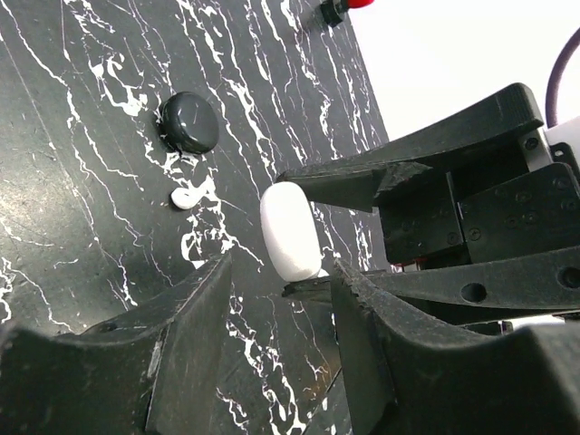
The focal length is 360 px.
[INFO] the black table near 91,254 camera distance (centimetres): 21.0
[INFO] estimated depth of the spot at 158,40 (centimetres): 28.1
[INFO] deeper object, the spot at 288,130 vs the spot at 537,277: spot at 288,130
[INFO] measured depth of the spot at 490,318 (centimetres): 15.5
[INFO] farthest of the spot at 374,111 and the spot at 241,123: spot at 374,111
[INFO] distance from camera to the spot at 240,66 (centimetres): 36.0
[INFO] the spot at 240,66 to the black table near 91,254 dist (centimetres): 24.2
